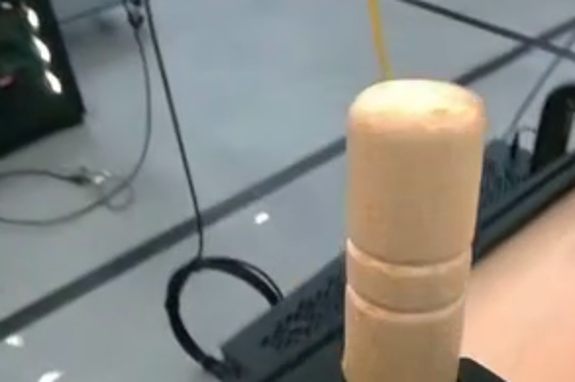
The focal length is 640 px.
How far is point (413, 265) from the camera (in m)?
0.088
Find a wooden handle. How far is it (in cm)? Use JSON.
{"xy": [417, 118], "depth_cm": 7.9}
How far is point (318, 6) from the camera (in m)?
2.993
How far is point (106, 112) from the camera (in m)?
2.339
